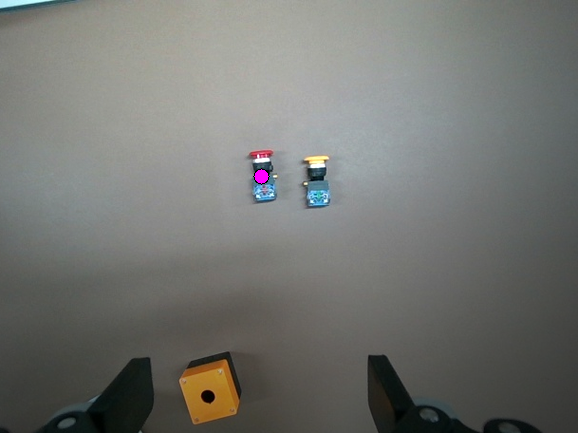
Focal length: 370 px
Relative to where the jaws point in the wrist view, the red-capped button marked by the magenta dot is 0.094 m up.
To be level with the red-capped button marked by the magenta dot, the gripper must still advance 0.415 m.
